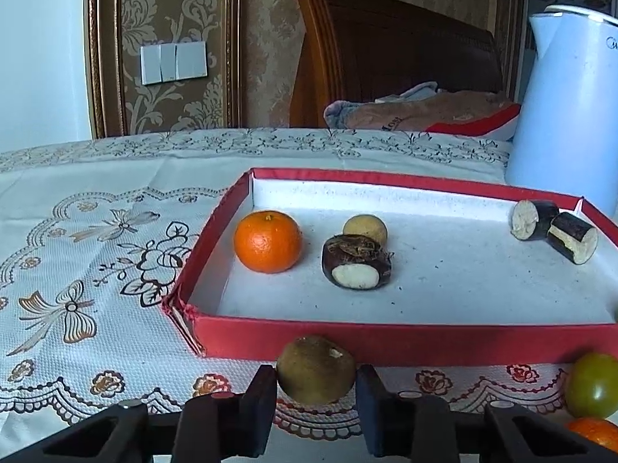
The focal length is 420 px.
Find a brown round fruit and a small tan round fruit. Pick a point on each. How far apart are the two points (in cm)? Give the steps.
Brown round fruit: pixel (316, 369), depth ≈ 14.7 cm
Small tan round fruit: pixel (365, 228), depth ≈ 28.2 cm
Gap in the image plane ≈ 7.3 cm
Depth gap = 28.2 − 14.7 = 13.5 cm
Total distance = √(gap in the image plane² + depth gap²) = √(7.3² + 13.5²) = 15.3 cm
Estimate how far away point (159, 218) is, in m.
0.34
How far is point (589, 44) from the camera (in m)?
0.32
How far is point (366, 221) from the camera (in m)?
0.28
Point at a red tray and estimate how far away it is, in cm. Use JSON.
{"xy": [438, 340], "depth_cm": 18.8}
